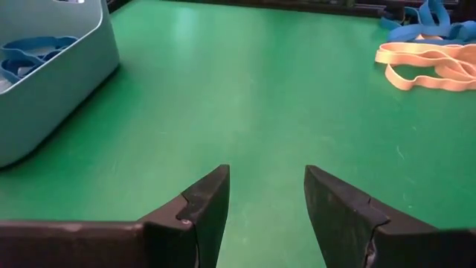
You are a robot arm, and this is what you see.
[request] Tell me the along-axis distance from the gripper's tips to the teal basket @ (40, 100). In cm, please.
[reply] 15.6 cm
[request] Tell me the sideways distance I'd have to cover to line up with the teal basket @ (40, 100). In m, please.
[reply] 0.224 m to the left
